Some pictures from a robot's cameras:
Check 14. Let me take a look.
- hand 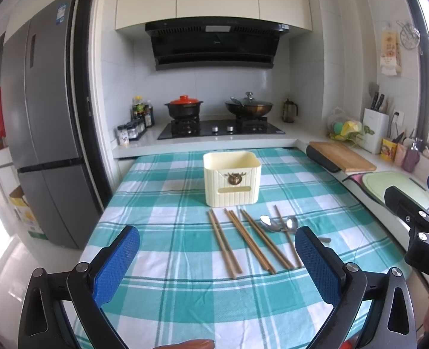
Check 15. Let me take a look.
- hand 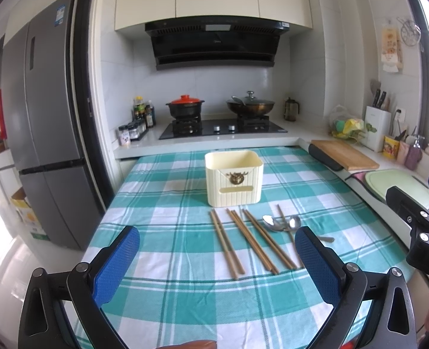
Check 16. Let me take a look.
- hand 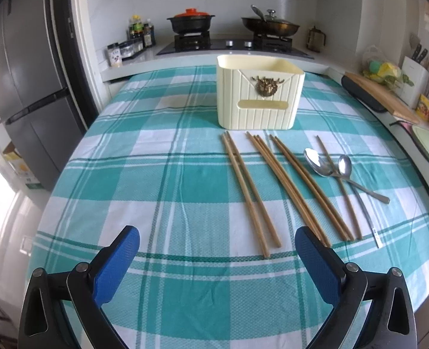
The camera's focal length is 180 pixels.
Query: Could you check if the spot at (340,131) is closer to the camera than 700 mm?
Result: Yes
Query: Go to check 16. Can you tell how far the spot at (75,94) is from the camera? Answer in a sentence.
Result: That's 597 mm.
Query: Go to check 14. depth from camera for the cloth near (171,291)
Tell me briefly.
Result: 302 mm from the camera.
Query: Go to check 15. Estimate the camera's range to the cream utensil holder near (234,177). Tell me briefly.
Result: Maybe 494 mm.
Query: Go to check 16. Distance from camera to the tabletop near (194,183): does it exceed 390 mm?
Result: No
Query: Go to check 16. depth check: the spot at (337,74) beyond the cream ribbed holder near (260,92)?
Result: Yes
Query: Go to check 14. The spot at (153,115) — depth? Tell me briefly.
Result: Approximately 1372 mm.
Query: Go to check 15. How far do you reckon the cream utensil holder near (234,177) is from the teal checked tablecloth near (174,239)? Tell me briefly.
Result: Roughly 226 mm.
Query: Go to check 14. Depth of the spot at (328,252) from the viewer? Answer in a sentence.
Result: It's about 74 mm away.
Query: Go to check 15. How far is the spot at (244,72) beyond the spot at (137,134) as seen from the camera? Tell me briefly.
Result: Something like 262 mm.
